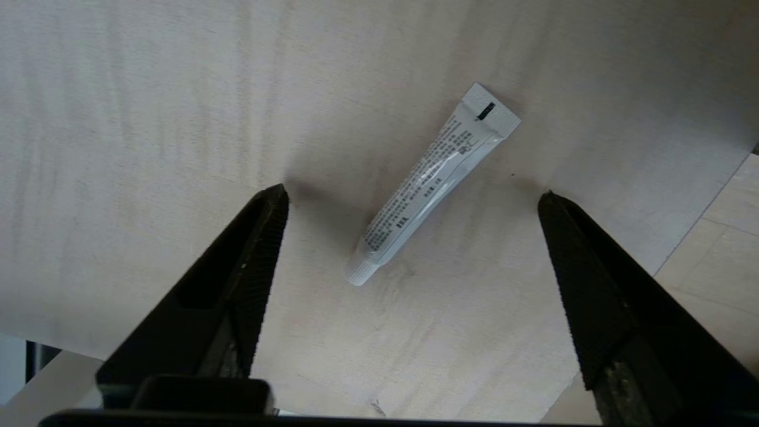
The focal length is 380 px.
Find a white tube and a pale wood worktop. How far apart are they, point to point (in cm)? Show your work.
White tube: pixel (429, 182), depth ≈ 11.7 cm
Pale wood worktop: pixel (148, 106), depth ≈ 12.2 cm
Offset across the image ≈ 9.3 cm
Depth offset = 12.2 - 11.7 = 0.5 cm
Distance = √(offset across the image² + depth offset²) = √(9.3² + 0.5²) = 9.3 cm
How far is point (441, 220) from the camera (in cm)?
13.2
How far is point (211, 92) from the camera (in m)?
0.12
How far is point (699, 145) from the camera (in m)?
0.11
